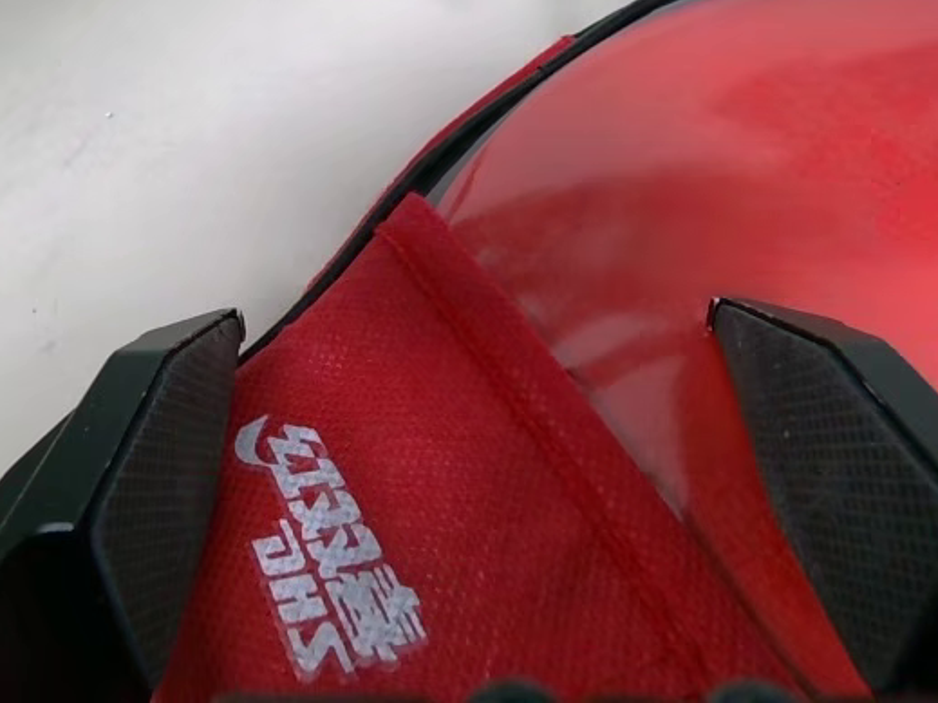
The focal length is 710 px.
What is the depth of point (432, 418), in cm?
10.0
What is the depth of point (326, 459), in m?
0.095
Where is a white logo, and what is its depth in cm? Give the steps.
Pixel: (333, 557)
Opposite edges: (283, 427), (366, 664)
Apparent size = √((366 - 283)² + (664 - 427)²) = 251 px
Real size ≈ 3.1 cm
Distance = focal length × real size / apparent size = 710 × 3.1 / 251 = 8.8 cm
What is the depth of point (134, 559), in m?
0.066
